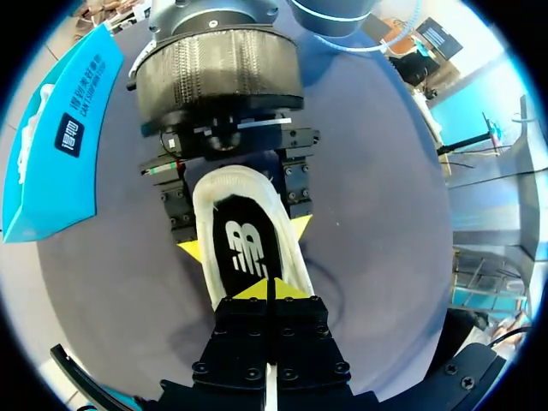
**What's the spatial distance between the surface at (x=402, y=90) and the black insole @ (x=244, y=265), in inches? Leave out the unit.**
18.3

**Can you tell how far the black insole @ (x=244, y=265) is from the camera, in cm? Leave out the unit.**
16.0

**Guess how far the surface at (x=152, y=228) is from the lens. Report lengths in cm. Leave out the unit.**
18.3

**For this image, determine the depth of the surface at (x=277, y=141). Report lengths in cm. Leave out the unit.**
11.3

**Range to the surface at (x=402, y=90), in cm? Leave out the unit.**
26.3

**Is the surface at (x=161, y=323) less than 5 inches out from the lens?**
no

